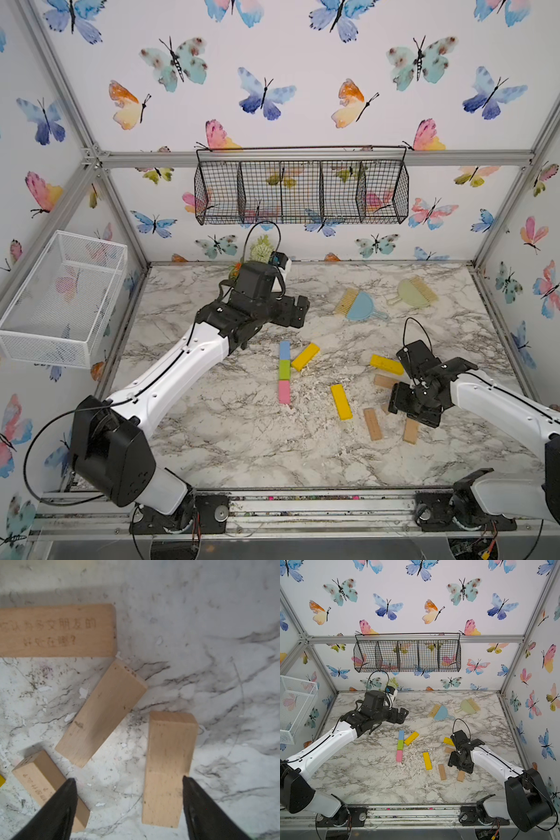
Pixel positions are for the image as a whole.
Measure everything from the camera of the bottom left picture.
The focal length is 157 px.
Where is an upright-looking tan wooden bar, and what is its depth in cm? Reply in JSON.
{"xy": [168, 766], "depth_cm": 10.7}
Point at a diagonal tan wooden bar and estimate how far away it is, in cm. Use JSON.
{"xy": [101, 715], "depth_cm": 9.9}
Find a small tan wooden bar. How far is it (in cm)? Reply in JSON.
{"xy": [48, 786], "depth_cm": 12.6}
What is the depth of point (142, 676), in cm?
10.2
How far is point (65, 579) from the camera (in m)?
0.089
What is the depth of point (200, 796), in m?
0.078
